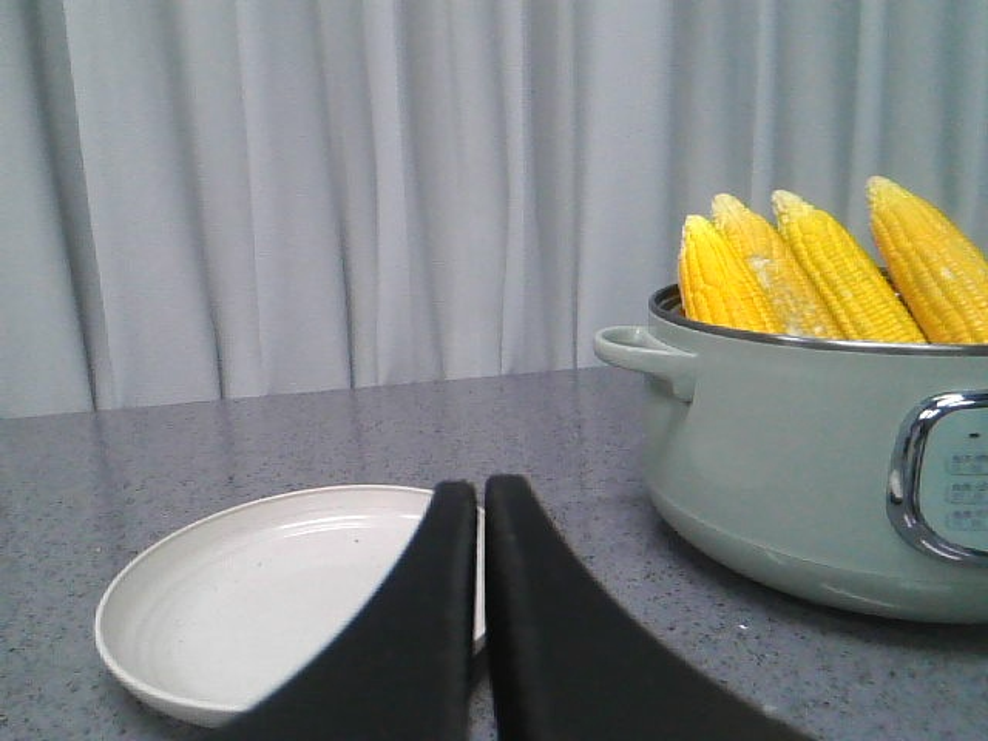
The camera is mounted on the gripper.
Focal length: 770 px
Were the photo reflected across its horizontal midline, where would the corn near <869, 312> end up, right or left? right
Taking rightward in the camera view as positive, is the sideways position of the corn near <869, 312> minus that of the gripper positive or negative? positive
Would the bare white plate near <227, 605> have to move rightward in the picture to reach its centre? yes
